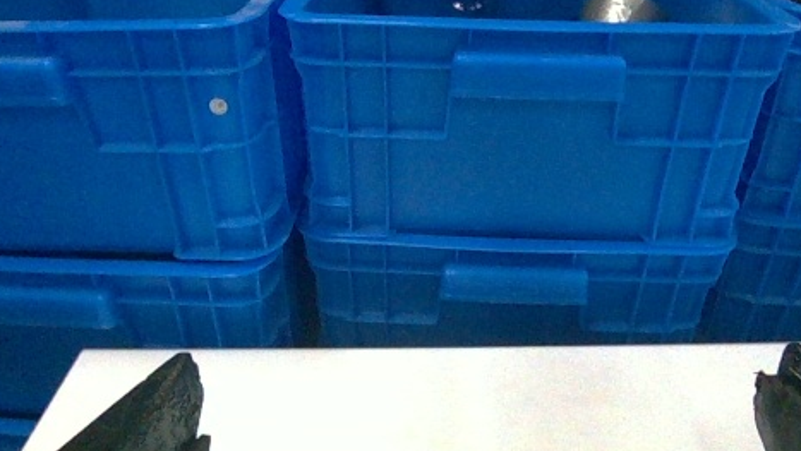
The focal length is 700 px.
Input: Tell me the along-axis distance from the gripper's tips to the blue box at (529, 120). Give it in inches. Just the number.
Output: 13.3
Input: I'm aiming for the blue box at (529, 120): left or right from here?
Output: right
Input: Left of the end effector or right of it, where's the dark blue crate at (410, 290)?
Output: left
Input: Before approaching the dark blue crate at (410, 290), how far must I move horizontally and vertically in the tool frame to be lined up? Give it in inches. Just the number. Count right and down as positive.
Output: -0.7, 9.9
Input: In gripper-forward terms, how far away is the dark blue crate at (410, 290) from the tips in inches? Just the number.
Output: 13.5
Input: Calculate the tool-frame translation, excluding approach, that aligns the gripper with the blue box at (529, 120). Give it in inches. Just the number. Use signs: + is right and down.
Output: 2.4, 4.4
